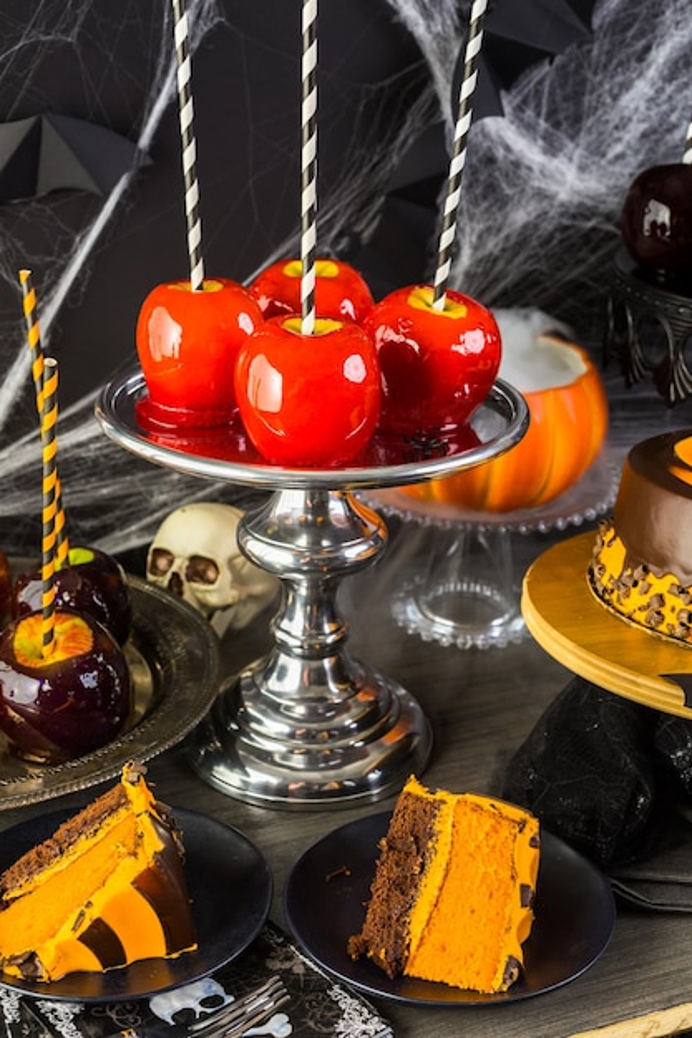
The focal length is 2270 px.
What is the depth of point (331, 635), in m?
1.29
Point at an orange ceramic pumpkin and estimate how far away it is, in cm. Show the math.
Location: (543, 440)
Endpoints: (477, 509), (594, 365)
Apparent size = sqrt((594 - 477)^2 + (509 - 365)^2) = 186 px
Physical size ≈ 12.0 cm
Distance from the camera = focal length * physical size / apparent size = 2270 * 12.0 / 186 = 146.5 cm
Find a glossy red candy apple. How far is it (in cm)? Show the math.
Location: (432, 360)
Endpoints: (428, 436), (432, 287)
Apparent size = sqrt((432 - 428)^2 + (436 - 287)^2) = 149 px
Physical size ≈ 7.9 cm
Distance from the camera = focal length * physical size / apparent size = 2270 * 7.9 / 149 = 120.4 cm
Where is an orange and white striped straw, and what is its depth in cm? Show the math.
Location: (48, 503)
Endpoints: (45, 655), (48, 357)
Apparent size = sqrt((48 - 45)^2 + (655 - 357)^2) = 298 px
Physical size ≈ 16.0 cm
Distance from the camera = focal length * physical size / apparent size = 2270 * 16.0 / 298 = 121.9 cm
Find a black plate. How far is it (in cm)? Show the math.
Location: (349, 892)
Endpoints: (286, 902), (611, 932)
Apparent size = sqrt((611 - 286)^2 + (932 - 902)^2) = 326 px
Physical size ≈ 16.6 cm
Distance from the camera = focal length * physical size / apparent size = 2270 * 16.6 / 326 = 115.6 cm
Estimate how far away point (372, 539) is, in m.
1.27
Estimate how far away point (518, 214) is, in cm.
154.6
